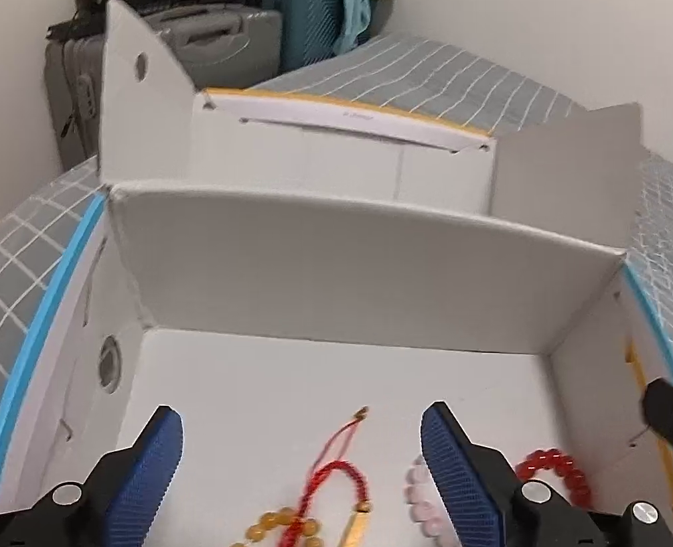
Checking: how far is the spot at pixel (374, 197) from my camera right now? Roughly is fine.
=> The spot at pixel (374, 197) sits about 44 cm away.
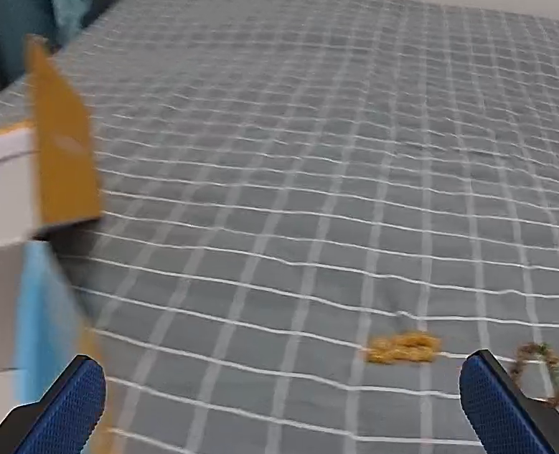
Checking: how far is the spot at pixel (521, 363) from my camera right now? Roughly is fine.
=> The spot at pixel (521, 363) sits about 28 cm away.
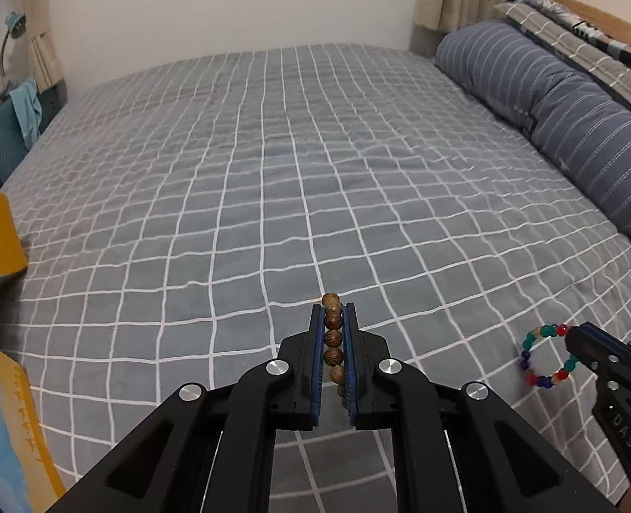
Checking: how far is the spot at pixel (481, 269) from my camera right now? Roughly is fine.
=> The spot at pixel (481, 269) sits about 25 cm away.
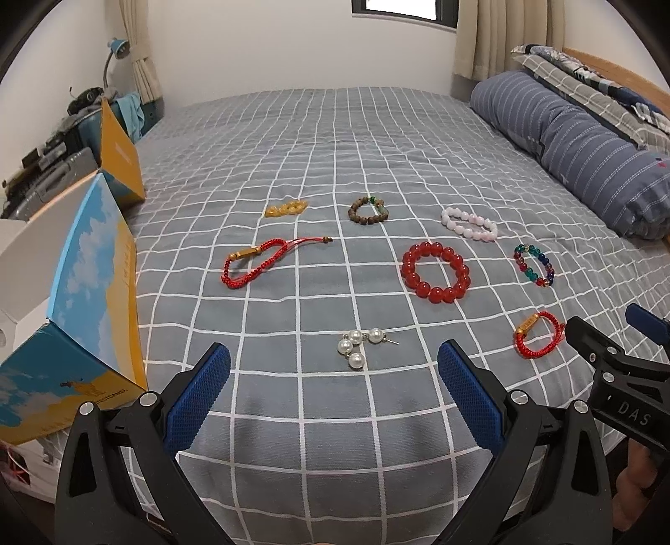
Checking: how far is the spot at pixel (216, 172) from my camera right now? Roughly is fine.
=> The spot at pixel (216, 172) sits about 45 cm away.
